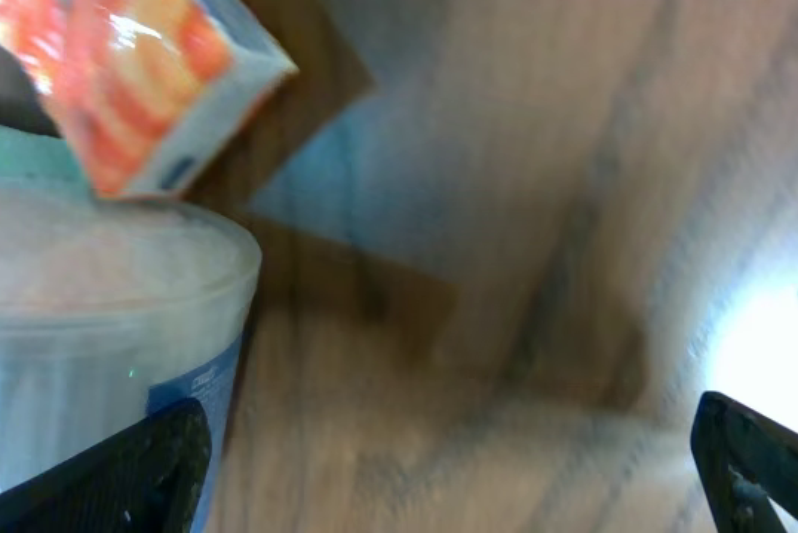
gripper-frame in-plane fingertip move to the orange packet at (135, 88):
left by 6.6 centimeters, then up by 6.3 centimeters
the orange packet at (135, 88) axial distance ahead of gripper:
3.7 centimeters
